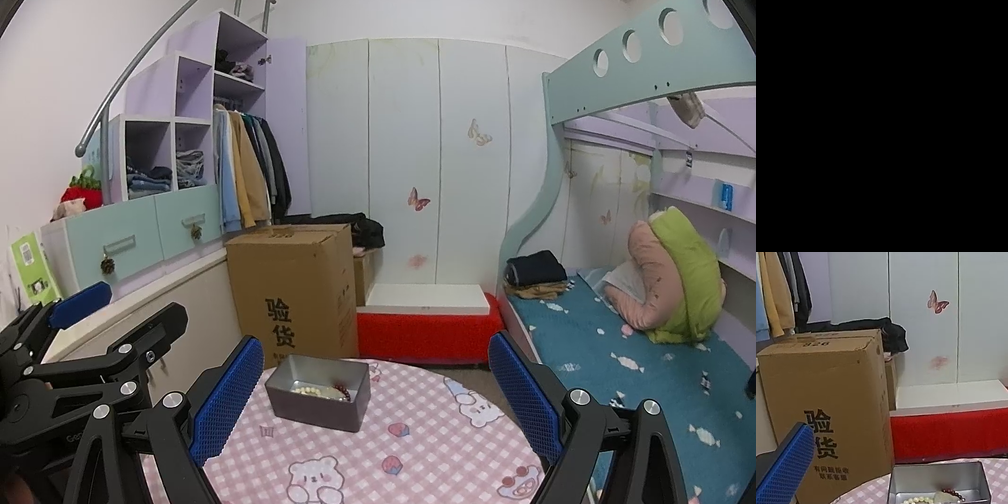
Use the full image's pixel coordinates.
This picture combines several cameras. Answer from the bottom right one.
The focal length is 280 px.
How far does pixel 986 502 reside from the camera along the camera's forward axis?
1.171 ft

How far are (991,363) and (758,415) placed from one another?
136.4 cm

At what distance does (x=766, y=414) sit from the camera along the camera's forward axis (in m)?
1.10

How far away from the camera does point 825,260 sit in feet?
4.92

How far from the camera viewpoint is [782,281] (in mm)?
1201

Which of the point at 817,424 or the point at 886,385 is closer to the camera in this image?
the point at 817,424

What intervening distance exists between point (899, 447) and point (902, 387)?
407 mm

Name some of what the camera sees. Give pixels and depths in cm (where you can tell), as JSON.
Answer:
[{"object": "dark red bead bracelet", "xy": [954, 493]}, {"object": "cream bead bracelet", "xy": [918, 500]}, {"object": "red low bench", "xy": [960, 430], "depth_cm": 144.8}, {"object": "tall cardboard box", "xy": [831, 406], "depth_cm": 104.6}]

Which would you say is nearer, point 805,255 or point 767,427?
point 767,427

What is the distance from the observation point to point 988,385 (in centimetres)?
165.6

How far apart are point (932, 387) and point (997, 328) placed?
0.55 metres

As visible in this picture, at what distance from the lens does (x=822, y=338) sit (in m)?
1.16

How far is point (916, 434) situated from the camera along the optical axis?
1.47 metres

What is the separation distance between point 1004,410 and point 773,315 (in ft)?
4.04

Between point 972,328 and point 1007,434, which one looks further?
point 972,328

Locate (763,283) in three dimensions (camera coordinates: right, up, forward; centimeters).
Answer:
(-51.9, 38.2, 109.8)

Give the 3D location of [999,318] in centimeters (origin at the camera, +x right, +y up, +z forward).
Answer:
(70.6, 35.4, 158.6)

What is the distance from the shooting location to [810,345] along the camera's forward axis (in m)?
1.05
